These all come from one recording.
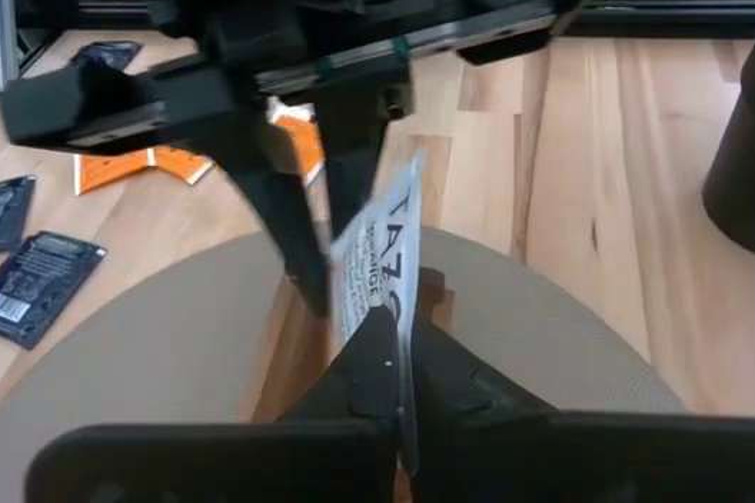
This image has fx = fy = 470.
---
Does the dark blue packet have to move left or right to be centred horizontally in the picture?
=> right
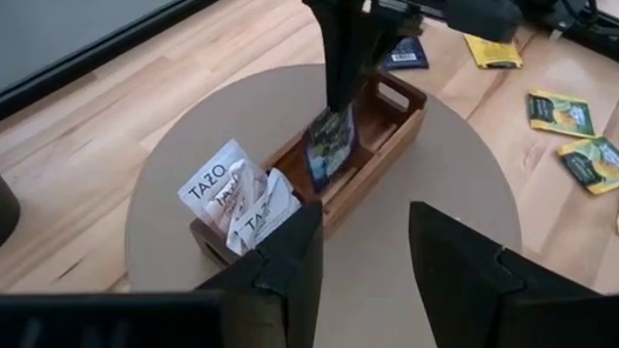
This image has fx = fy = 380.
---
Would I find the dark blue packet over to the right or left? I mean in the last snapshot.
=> right
